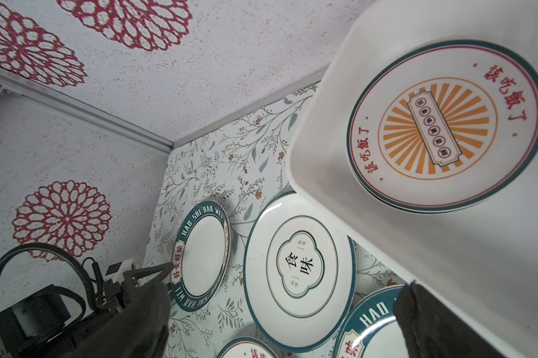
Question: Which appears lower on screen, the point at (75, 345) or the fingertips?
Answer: The point at (75, 345).

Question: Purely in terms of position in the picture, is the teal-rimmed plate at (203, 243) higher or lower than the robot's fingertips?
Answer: Higher.

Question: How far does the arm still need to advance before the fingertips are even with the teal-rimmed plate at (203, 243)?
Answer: About 29.8 centimeters.

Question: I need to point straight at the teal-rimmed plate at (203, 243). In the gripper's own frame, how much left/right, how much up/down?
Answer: Left: 17.2 centimeters / down: 26.1 centimeters.

